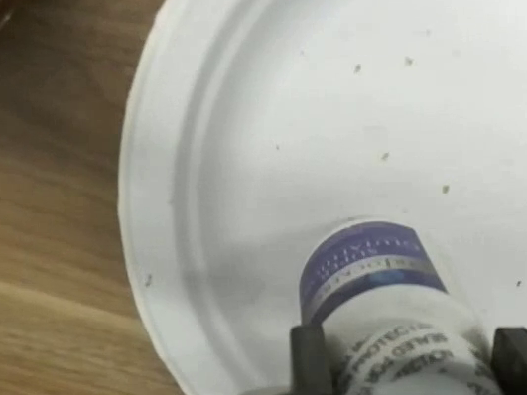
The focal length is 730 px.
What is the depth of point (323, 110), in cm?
21.1
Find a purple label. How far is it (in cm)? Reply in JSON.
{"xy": [371, 255], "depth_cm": 19.0}
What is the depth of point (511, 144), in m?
0.216
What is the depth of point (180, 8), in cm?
19.4
